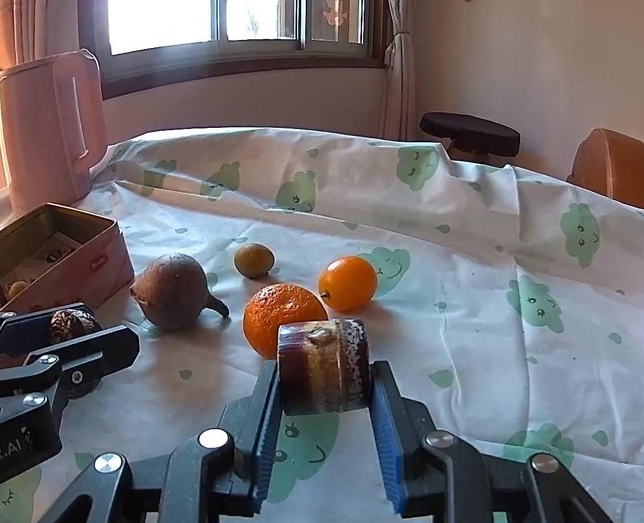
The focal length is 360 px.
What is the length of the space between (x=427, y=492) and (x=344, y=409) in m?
0.050

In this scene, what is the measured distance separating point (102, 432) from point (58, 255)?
0.219 meters

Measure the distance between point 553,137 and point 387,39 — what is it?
1239 mm

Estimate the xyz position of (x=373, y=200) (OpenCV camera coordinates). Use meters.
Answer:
(0.049, -0.058, 0.333)

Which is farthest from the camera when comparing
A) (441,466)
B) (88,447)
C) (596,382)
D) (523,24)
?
(523,24)

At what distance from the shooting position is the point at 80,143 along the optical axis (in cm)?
39.1

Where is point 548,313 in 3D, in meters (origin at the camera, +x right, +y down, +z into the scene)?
(0.168, 0.037, 0.223)

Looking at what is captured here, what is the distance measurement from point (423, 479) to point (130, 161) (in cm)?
49.4

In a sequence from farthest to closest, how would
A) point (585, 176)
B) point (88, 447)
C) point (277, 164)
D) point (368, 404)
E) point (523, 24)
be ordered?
point (523, 24)
point (585, 176)
point (277, 164)
point (88, 447)
point (368, 404)

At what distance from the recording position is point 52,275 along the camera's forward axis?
0.185 meters

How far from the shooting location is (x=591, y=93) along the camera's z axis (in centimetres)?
154.4

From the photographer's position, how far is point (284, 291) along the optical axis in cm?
19.4

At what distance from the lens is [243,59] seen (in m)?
1.321

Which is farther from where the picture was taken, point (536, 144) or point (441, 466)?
point (536, 144)

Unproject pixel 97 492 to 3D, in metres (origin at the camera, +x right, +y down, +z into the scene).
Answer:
(-0.046, 0.046, 0.050)

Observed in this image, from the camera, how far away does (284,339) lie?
0.372 ft

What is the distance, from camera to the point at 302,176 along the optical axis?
1.189 ft

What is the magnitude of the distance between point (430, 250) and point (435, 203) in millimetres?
49

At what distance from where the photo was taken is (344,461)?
0.143 metres

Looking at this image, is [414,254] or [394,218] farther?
[394,218]

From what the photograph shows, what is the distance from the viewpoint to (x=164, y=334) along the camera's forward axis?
20.8cm

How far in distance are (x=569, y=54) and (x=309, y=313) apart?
95.72 inches

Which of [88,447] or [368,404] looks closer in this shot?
[368,404]
